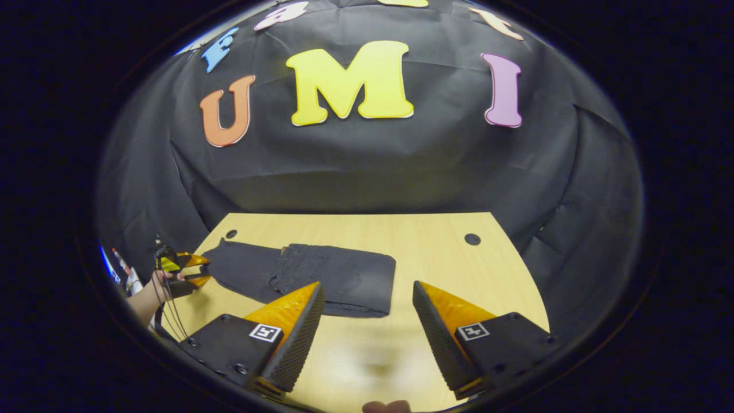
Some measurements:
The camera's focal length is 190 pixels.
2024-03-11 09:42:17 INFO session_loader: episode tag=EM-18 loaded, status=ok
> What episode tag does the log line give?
The episode tag is EM-18.
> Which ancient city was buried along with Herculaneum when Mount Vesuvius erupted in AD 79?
Pompeii was buried along with Herculaneum in that eruption.
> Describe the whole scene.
A dark, folded piece of clothing lies on a light wooden table, with a gripper's two jaws in the foreground and another gripper held by a hand on the left. Behind the table hangs a black cloth decorated with large colourful letters.
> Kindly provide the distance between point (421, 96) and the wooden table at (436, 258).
487mm
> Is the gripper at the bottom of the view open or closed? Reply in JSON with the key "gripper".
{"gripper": "open"}
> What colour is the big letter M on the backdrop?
Bright yellow
